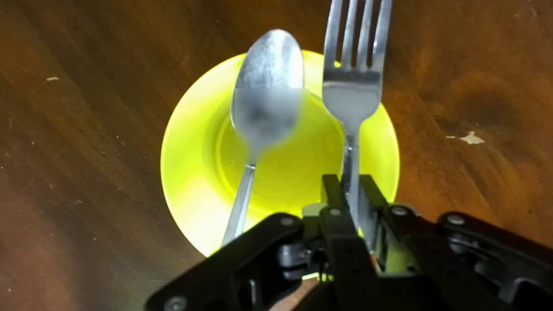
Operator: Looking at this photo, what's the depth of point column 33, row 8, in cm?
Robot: Roughly 20.3 centimetres.
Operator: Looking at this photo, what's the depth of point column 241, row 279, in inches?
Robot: Roughly 3.7 inches.
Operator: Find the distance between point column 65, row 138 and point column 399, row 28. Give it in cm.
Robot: Roughly 21.6 centimetres.
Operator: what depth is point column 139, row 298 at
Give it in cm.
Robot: Roughly 24.3 centimetres.
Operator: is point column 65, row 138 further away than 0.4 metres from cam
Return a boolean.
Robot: False
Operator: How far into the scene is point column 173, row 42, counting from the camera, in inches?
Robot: Roughly 8.1 inches.
